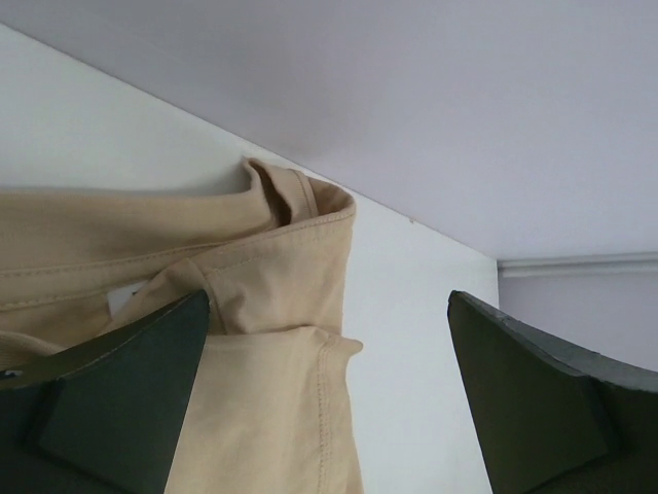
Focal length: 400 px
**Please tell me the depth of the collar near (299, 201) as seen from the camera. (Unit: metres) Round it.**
0.21 meters.

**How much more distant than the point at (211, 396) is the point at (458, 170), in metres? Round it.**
0.10 meters.

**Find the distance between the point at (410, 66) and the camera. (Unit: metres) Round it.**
0.15 meters.

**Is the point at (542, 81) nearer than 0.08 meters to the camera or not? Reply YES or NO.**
NO.

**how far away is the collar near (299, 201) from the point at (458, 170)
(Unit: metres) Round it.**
0.11 meters.

